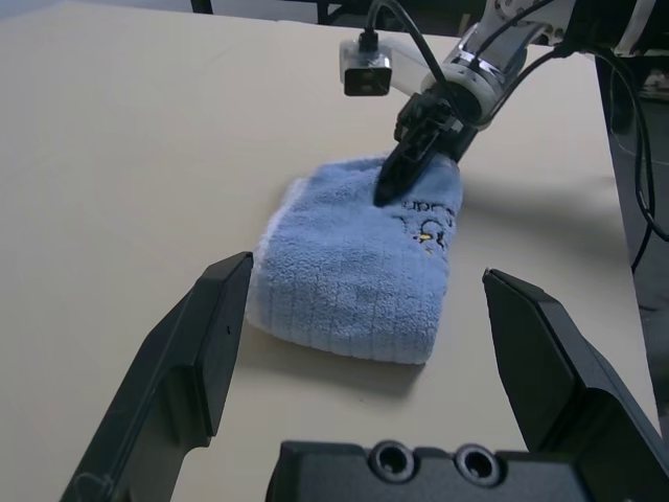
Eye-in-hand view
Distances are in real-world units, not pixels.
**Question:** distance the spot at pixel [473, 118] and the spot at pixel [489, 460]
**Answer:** Best guess: 31 cm.

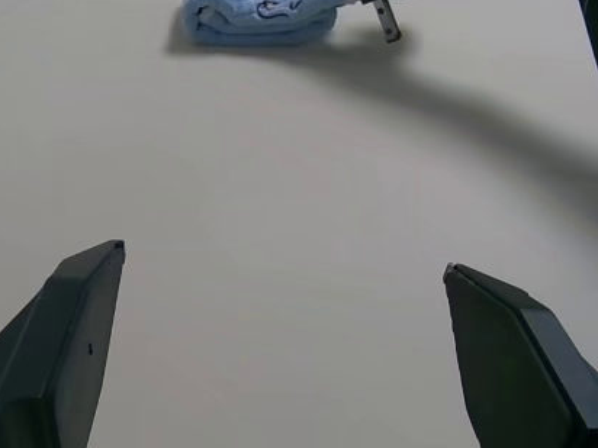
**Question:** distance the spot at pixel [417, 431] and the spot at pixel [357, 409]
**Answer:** Best guess: 3 cm.

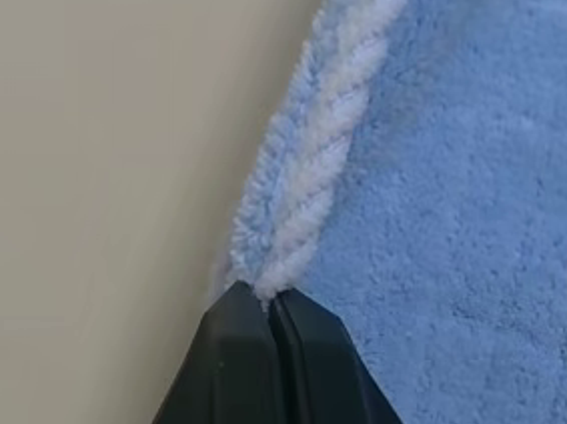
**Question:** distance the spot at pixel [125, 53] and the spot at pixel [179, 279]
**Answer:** Best guess: 5 cm.

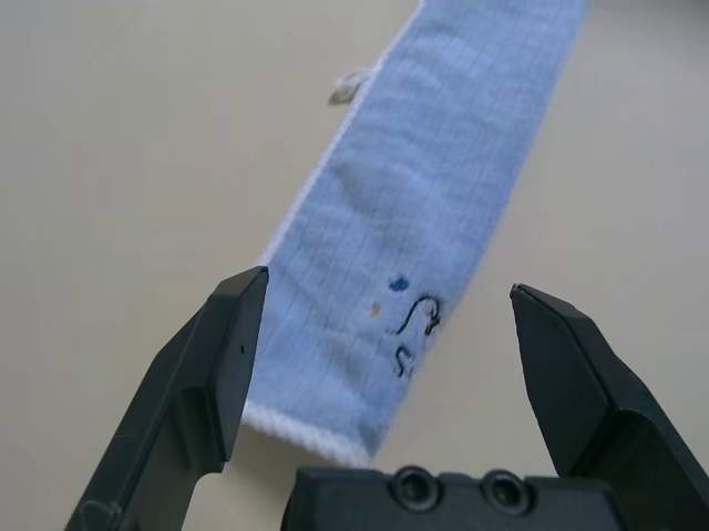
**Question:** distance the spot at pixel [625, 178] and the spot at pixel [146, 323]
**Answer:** Best guess: 29 cm.

